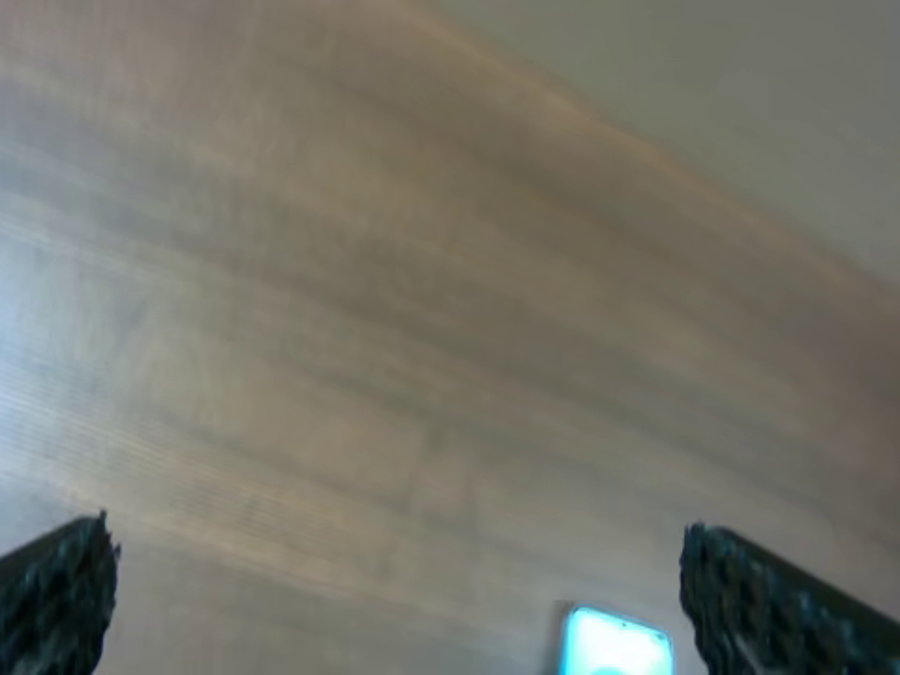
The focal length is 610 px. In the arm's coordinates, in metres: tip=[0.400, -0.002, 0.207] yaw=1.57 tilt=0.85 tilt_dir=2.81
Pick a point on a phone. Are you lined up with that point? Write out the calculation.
Phone: pixel (615, 645)
Going straight down, the gripper lands at: (243, 548)
Error right in the image ≈ 0.212 m
Error up in the image ≈ -0.051 m
Image right, in the arm's axes = (cos(yaw), sin(yaw)) = (cos(1.57), sin(1.57)) = (0.001, 1.000)
Image up, in the arm's axes = (-sin(yaw), cos(yaw)) = (-1.000, 0.001)
Move = error right × image right + error up × image up = 0.212 × (0.001, 1.000) + (-0.051) × (-1.000, 0.001) = (0.051, 0.212) m
Goal = tip + move = (0.400, -0.002) + (0.051, 0.212) = (0.451, 0.210) m
Length of the move = √(0.051² + 0.212²) = 0.218 m
Lined up (within 0.02 m)? 0.218 ≥ 0.02, so no
